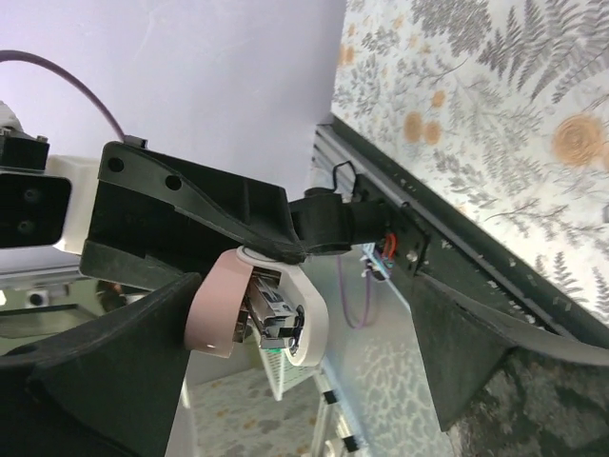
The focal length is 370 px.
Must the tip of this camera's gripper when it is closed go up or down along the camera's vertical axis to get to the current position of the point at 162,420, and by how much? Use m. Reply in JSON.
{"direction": "down", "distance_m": 0.035}

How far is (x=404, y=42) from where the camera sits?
482 millimetres

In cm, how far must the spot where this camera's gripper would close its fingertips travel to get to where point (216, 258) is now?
10.0

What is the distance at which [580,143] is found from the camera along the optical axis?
0.289m

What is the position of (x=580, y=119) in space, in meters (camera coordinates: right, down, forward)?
(0.213, -0.088, 0.287)

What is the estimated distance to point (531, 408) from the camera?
6.7 centimetres

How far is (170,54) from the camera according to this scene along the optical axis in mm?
623

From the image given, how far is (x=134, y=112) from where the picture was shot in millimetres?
653

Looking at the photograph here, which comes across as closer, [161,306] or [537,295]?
[161,306]

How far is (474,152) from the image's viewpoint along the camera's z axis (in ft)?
1.283

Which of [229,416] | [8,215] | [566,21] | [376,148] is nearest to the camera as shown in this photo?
[8,215]

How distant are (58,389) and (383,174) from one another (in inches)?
21.62

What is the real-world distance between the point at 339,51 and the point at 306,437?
7.130 feet

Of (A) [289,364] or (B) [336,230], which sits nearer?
(B) [336,230]

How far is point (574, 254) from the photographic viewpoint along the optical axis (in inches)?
11.89

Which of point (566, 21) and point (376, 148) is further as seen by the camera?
point (376, 148)

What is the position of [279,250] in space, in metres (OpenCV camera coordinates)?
(-0.012, 0.008, 0.161)

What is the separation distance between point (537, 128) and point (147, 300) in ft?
1.133

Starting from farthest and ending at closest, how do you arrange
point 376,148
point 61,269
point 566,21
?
point 61,269
point 376,148
point 566,21

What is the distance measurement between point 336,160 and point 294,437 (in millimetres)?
2000

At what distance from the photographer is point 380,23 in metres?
0.530

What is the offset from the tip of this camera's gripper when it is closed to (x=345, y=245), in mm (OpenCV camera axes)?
(52, -2, 355)

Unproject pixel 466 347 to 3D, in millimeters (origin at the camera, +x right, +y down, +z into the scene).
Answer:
(41, 29, 95)

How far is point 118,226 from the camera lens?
0.692 feet

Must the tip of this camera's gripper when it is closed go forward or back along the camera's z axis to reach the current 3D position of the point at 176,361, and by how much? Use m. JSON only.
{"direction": "back", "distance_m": 0.032}

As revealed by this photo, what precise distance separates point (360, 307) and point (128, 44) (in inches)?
23.16

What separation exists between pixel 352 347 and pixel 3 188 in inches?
24.89
